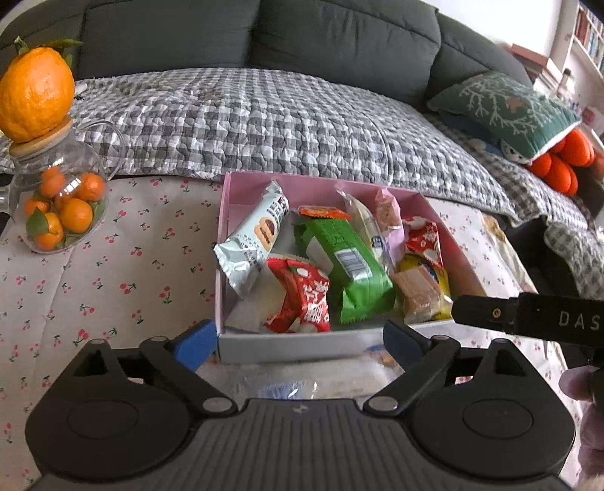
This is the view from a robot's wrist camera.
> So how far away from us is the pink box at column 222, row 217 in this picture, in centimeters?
About 24.2 cm
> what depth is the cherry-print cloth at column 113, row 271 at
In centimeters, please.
About 23.1 cm
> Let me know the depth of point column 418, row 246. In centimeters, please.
About 27.6 cm
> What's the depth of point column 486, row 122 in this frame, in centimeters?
About 56.4 cm
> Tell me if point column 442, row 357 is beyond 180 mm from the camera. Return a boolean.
False
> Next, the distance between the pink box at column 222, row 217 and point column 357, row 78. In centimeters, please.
About 68.5 cm
